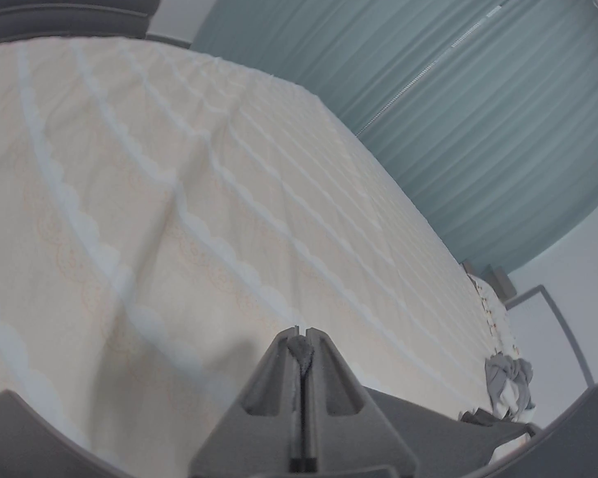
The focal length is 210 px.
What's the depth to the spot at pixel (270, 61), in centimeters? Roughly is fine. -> 120 centimeters
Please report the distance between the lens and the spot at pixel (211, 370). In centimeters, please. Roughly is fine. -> 11 centimeters
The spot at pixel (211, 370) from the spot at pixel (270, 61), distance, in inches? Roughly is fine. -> 67 inches
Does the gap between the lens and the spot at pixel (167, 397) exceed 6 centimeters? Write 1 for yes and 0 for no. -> 1
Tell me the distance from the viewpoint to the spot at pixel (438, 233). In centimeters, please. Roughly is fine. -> 139 centimeters
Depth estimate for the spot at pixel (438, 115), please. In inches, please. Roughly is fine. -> 40 inches
